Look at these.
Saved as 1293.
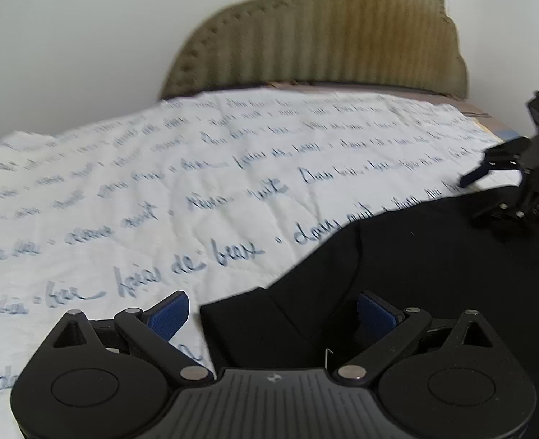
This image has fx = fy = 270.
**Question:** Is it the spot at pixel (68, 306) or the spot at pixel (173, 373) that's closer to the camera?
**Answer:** The spot at pixel (173, 373) is nearer.

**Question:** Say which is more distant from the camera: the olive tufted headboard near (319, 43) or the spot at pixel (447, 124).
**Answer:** I'd go with the olive tufted headboard near (319, 43).

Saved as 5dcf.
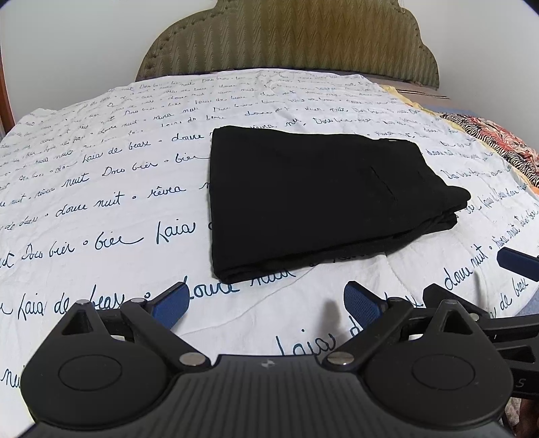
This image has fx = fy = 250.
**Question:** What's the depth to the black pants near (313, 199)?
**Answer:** The black pants near (313, 199) sits about 22.0 cm away.

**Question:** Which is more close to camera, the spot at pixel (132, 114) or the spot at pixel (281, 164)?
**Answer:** The spot at pixel (281, 164), it seems.

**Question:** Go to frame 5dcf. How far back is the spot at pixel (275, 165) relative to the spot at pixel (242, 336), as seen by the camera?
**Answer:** The gap is 12.0 cm.

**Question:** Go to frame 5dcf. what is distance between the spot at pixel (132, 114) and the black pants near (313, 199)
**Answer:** Looks like 45.5 cm.

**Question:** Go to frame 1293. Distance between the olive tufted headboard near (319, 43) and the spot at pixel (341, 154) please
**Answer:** Just about 76.6 cm.

